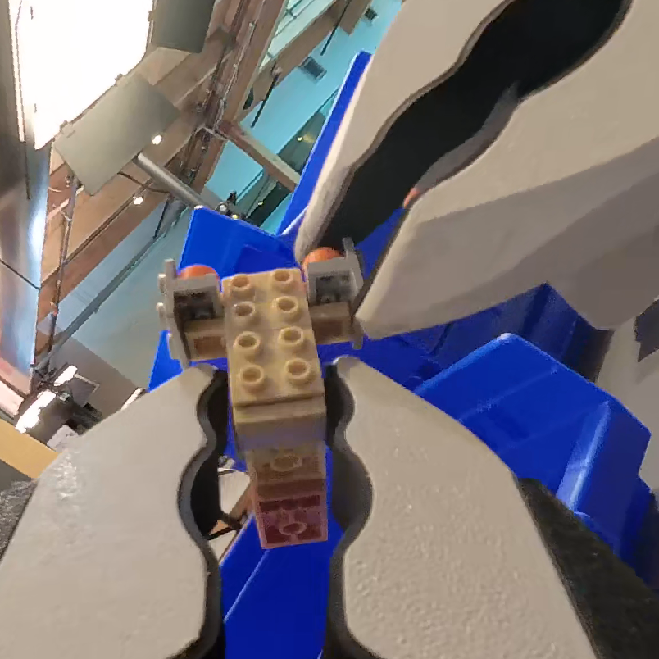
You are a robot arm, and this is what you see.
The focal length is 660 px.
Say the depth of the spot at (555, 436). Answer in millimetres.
about 329 mm
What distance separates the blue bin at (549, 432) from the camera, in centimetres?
about 33.0 cm
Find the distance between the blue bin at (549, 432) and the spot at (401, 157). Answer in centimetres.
about 23.4 cm
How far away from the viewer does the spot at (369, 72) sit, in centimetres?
about 13.7 cm
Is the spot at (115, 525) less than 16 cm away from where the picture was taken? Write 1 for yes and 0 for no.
1
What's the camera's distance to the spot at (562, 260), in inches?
about 4.5 in
